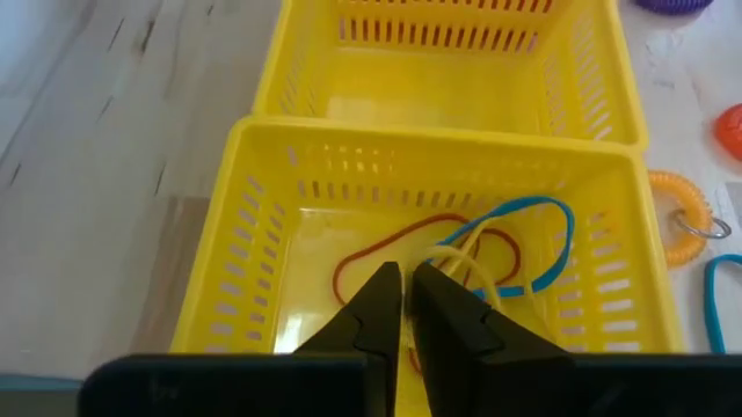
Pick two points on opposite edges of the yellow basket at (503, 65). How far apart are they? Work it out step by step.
Physical size ≈ 15.1 cm
Edge pixels: (274, 42), (632, 75)
Size in the image = √((632 - 274)² + (75 - 42)²) = 360 px
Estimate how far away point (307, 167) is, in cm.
16.1
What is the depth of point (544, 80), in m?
0.21
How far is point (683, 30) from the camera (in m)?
0.24
